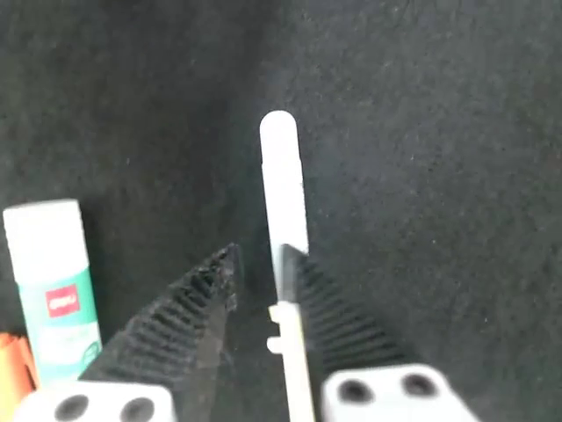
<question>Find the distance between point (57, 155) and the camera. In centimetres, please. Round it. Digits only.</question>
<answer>13</answer>
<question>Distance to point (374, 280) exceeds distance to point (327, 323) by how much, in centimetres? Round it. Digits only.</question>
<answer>5</answer>
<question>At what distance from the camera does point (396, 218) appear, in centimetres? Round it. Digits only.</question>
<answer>14</answer>
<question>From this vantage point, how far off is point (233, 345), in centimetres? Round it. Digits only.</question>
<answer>15</answer>
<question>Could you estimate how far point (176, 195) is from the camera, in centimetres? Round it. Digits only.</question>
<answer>13</answer>
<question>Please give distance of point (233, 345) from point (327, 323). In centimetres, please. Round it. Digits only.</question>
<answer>6</answer>
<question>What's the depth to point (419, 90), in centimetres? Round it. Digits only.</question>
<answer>13</answer>
